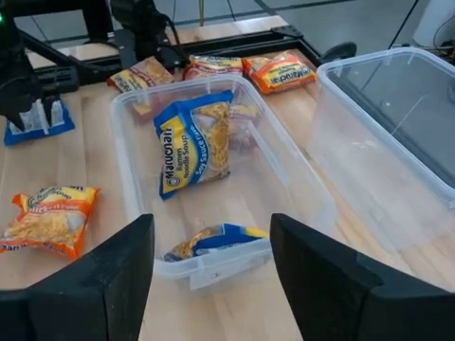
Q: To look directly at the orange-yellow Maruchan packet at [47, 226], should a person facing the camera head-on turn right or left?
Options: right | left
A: right
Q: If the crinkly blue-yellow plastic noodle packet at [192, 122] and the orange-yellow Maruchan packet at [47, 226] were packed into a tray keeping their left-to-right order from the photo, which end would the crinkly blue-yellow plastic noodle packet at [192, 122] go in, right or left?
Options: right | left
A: right
